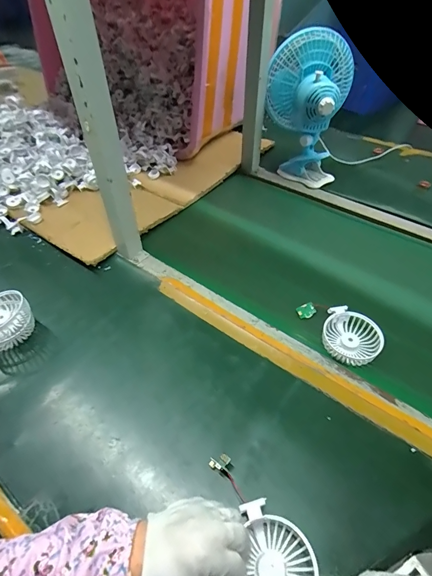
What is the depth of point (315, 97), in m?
0.725
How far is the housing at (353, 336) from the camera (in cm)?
54.1
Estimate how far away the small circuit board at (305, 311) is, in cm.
59.0
